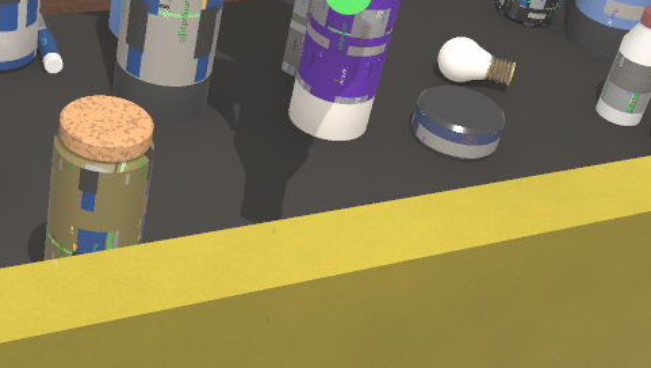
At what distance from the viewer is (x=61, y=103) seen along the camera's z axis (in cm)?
106.7

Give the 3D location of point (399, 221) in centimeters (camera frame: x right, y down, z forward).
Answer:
(1.7, 0.8, 26.7)

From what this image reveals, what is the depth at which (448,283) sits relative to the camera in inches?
10.58

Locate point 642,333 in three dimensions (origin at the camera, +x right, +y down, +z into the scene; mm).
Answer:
(86, 41, 328)

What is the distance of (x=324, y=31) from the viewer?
105.5 cm

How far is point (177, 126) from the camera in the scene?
1.075 meters

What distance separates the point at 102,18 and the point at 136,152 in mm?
478

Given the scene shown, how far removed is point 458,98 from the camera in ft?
3.774

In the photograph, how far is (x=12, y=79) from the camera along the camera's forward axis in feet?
3.557

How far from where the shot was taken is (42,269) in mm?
229

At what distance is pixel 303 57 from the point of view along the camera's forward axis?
1.088 meters

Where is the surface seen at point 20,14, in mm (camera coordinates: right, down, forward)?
(-274, -153, 1061)

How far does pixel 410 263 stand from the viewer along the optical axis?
257mm
